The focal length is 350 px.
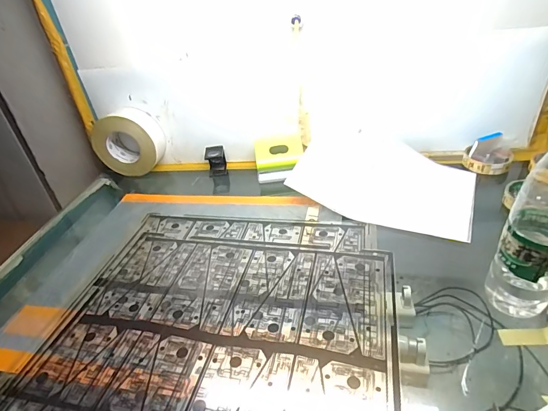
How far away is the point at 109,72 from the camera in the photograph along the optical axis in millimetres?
783

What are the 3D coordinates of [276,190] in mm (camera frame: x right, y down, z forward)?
(5, -31, 733)

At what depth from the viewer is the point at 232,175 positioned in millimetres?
825

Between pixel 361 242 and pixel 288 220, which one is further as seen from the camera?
pixel 288 220

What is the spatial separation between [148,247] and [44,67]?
602mm

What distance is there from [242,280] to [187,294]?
0.08 metres

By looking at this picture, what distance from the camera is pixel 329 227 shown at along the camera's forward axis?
0.57 metres

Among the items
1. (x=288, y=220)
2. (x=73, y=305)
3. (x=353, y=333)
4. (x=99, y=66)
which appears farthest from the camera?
(x=99, y=66)

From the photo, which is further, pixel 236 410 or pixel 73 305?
pixel 73 305

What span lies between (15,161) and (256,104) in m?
0.83

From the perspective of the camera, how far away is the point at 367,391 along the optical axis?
1.148 feet

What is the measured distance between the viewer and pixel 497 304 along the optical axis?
0.43 m

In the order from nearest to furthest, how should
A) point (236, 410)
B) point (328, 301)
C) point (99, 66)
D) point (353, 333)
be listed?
point (236, 410)
point (353, 333)
point (328, 301)
point (99, 66)

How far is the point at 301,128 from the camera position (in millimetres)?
742

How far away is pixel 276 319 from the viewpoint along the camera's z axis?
1.423ft

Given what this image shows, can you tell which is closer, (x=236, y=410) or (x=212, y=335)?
(x=236, y=410)

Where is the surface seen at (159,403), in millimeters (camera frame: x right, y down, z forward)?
(-119, 206, 362)

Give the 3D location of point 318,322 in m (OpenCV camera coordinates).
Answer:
(0.054, 0.142, 0.421)

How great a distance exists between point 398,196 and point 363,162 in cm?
9.8

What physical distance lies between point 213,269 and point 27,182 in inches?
38.45

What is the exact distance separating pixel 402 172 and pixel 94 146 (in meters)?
0.65

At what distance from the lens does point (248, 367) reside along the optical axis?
0.39 meters

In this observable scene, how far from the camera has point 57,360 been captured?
0.42 m
